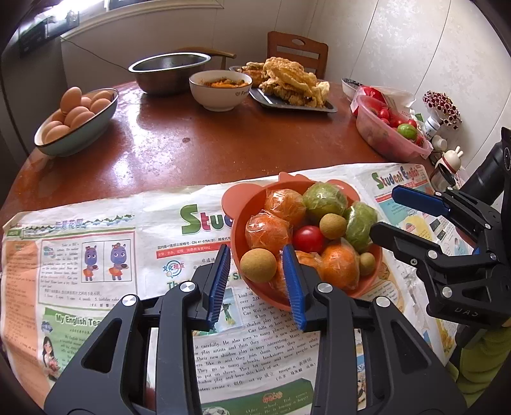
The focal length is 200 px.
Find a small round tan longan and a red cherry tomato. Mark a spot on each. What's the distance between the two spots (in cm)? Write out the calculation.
Small round tan longan: at (258, 265), depth ≈ 13.0 cm
Red cherry tomato: at (308, 238), depth ≈ 16.4 cm
Offset across the image ≈ 4.5 cm
Depth offset = 16.4 - 13.0 = 3.4 cm
Distance = √(offset across the image² + depth offset²) = √(4.5² + 3.4²) = 5.6 cm
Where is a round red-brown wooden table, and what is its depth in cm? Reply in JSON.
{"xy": [223, 143], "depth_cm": 26.9}
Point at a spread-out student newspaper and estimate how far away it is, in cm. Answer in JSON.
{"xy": [95, 255], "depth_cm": 14.0}
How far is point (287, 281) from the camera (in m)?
0.097
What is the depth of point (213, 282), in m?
0.085
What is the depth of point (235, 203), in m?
0.177
